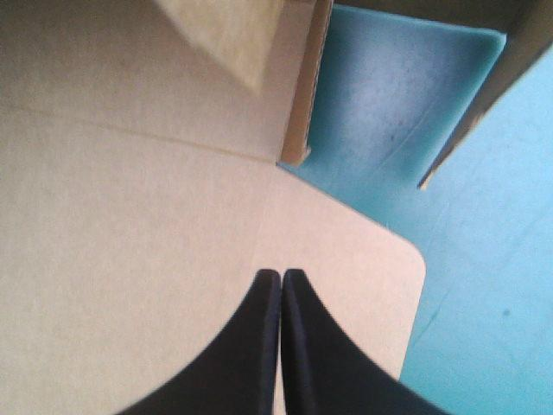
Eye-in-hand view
Operator: Compute the depth of the point at column 322, row 78 in camera coordinates. Measure in mm. Leave out the unit.
Robot: 251
Operator: What depth does the camera see the point at column 302, row 385 at in mm? Leave out the unit.
Robot: 67
Operator: Tell me how far into the scene the point at column 264, row 363 sits, measured from the camera. Measure in mm. Leave out the unit.
Robot: 74
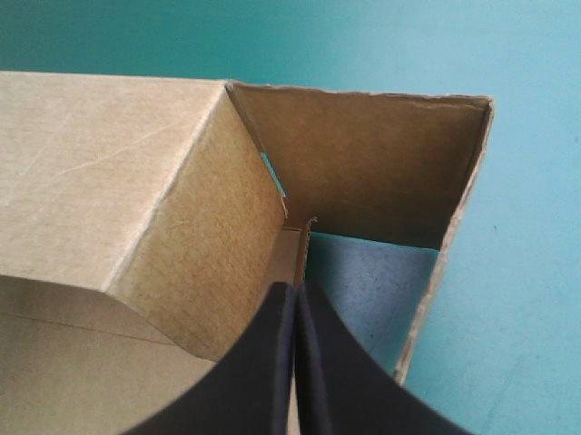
Operator: Compute the depth of the point at column 579, row 372 in camera coordinates. Measure in mm. Leave out the unit.
Robot: 288
Operator: What depth does the camera see the point at column 19, row 323 at in mm? Leave out the unit.
Robot: 383
Operator: Tell me how far into the scene the point at column 531, row 258 sits, measured from the camera. Measure in mm. Leave out the unit.
Robot: 311
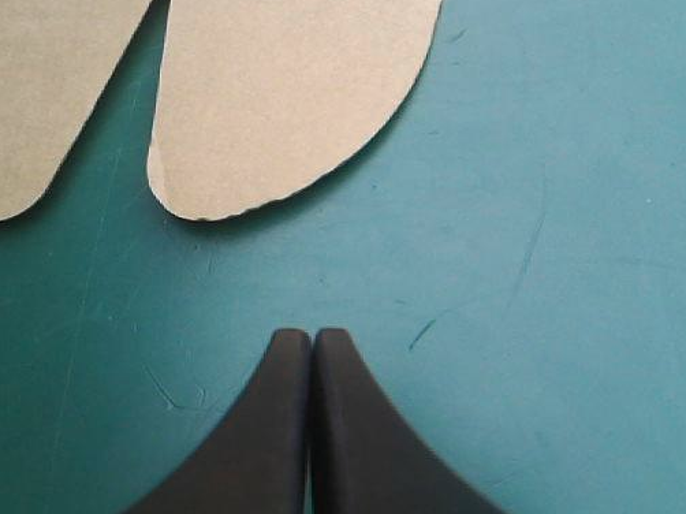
Operator: Compute the depth of the point at column 544, row 367 in camera coordinates. Measure in mm. Leave out the unit.
Robot: 209
Operator: What depth does the camera see the point at column 78, row 41 at in mm? Leave out the unit.
Robot: 236
Operator: Tell me how far into the scene the point at column 368, row 312 sits, measured from the camera. Measure in mm. Leave out the unit.
Robot: 213
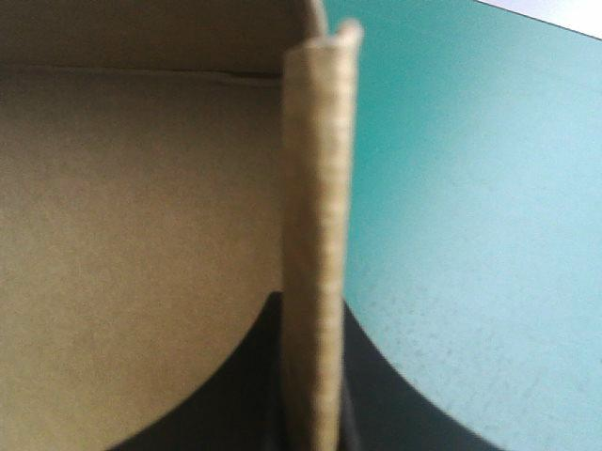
Operator: Compute the depth of the point at column 392, row 334 in camera coordinates. Measure in mm. Leave out the unit.
Robot: 310
Operator: What depth does the camera see the point at column 550, row 348 at in mm? Leave out the unit.
Robot: 294
Operator: Tell me how far into the scene the point at column 578, row 378 sits, measured from the camera. Measure in mm. Leave out the unit.
Robot: 285
